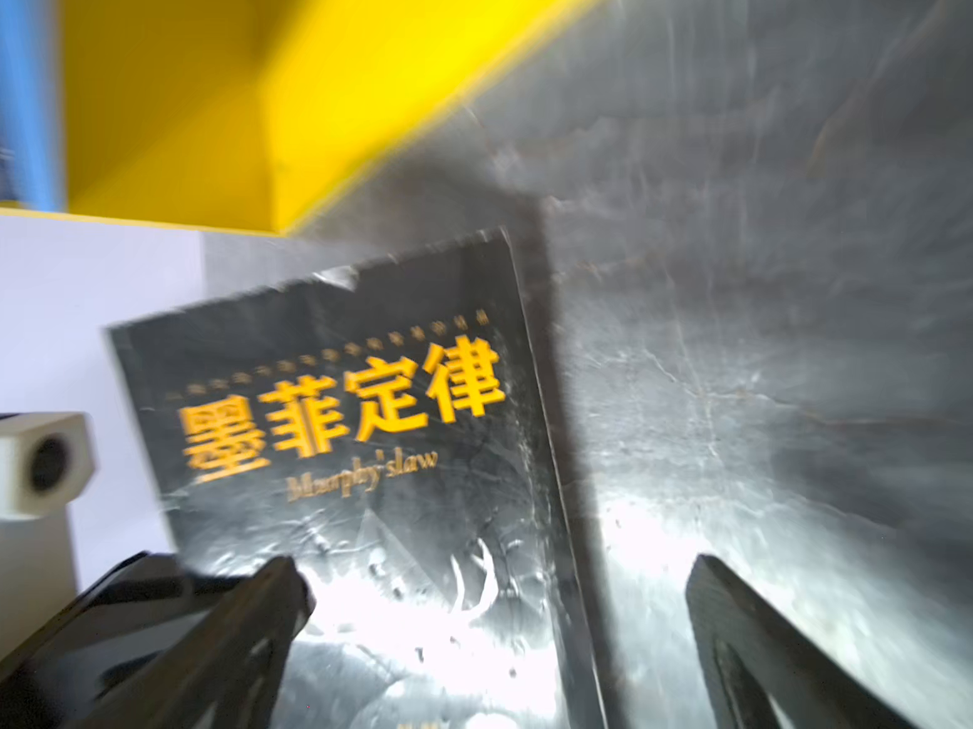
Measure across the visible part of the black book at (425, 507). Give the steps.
Actual size ≈ 14.4 cm
Opposite edges: (184, 563), (556, 477)
Apparent size = √((556 - 184)² + (563 - 477)²) = 382 px
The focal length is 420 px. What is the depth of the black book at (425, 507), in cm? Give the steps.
Distance from the camera = focal length × actual size / apparent size = 420 × 14.4 / 382 = 15.8 cm
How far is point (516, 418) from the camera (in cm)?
15.3
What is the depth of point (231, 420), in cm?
15.5
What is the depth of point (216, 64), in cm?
30.5
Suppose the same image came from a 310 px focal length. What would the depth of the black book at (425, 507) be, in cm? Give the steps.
Distance from the camera = focal length × actual size / apparent size = 310 × 14.4 / 382 = 11.7 cm
